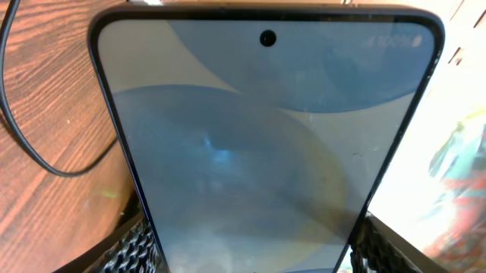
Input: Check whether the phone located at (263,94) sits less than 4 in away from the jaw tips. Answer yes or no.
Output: Yes.
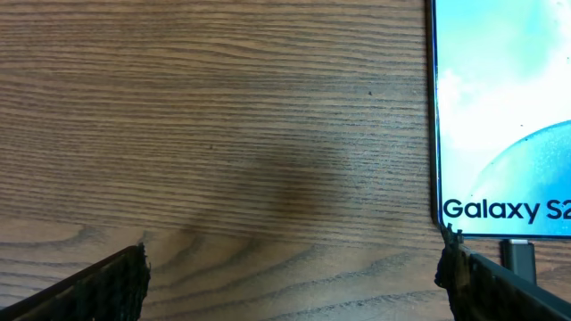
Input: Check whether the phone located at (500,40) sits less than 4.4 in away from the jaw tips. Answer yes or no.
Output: No.
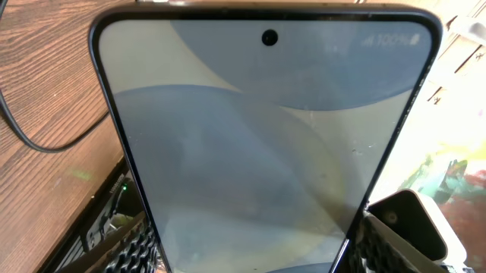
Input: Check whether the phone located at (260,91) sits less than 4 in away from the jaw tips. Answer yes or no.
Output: Yes.
